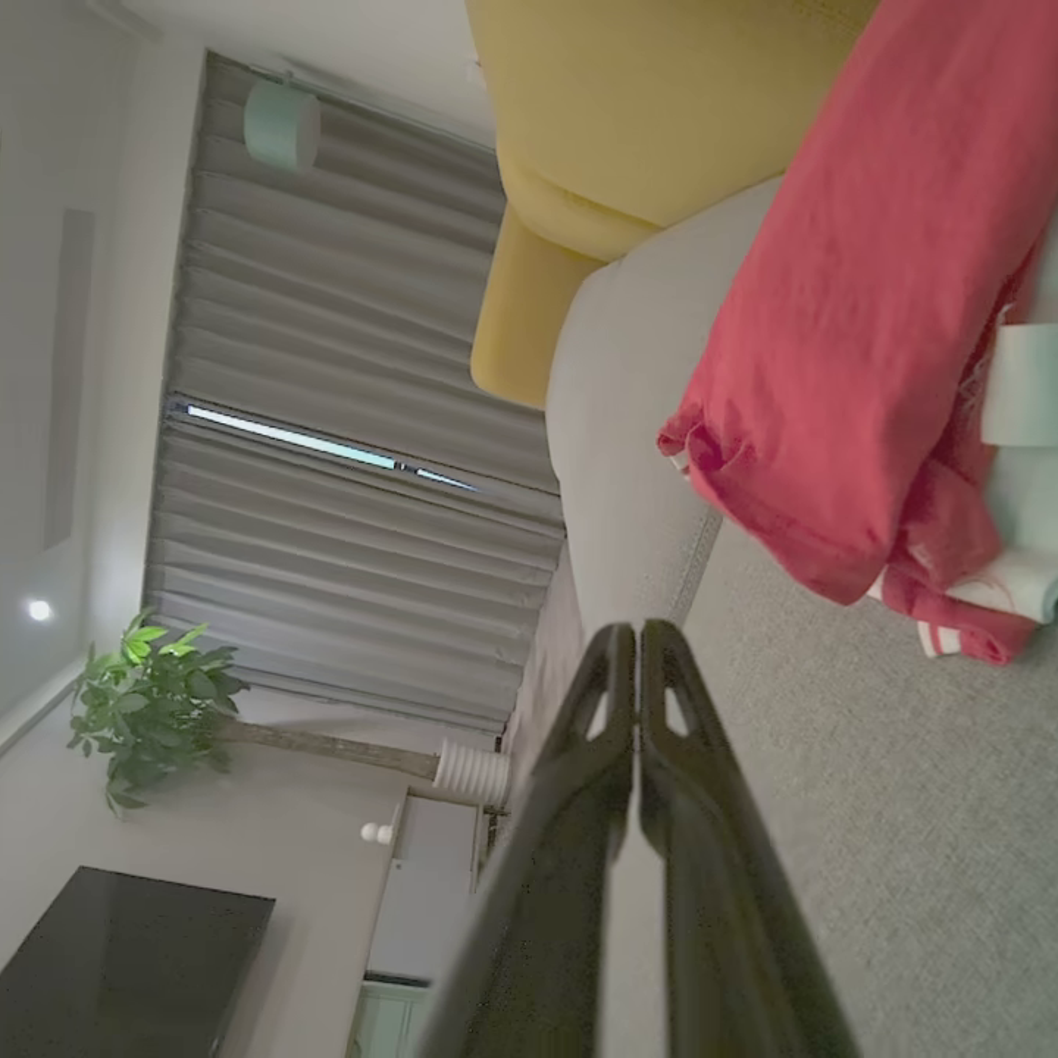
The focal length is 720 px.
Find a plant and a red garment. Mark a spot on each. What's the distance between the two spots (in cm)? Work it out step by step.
Plant: at (155, 707), depth: about 308.2 cm
Red garment: at (822, 428), depth: about 18.6 cm
Difference across the image: about 216.6 cm
Depth difference = 308.2 - 18.6 = 289.6 cm
Straight-line distance = sqrt(difference across the image^2 + depth difference^2) = sqrt(216.6^2 + 289.6^2) = 361.6 cm
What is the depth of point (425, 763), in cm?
355.3
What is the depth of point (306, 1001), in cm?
251.6
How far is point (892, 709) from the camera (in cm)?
21.0
